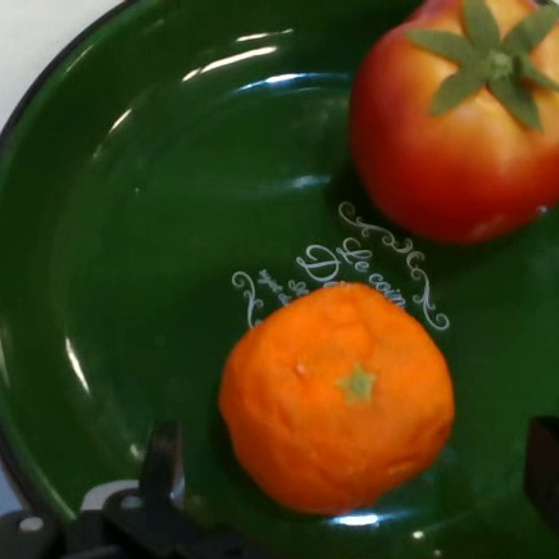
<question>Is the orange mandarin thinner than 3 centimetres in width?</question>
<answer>No</answer>
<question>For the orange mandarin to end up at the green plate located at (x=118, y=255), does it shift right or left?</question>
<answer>Left</answer>
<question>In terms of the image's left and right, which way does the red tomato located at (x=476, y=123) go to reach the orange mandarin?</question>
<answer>Left</answer>
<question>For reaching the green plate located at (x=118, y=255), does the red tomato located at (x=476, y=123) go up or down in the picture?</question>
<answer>Down</answer>
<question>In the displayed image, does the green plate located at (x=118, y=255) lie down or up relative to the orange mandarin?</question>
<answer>Up</answer>
